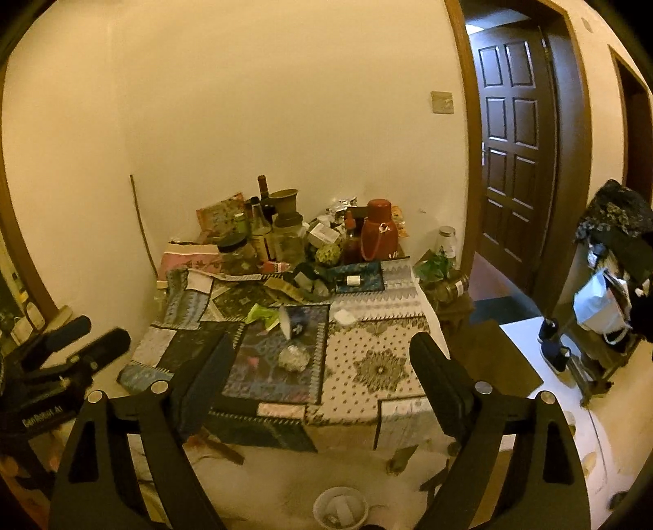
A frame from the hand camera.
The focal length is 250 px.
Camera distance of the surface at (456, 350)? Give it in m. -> 0.703 m
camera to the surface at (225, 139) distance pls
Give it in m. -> 0.819 m
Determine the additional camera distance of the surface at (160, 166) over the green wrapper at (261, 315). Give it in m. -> 0.299 m
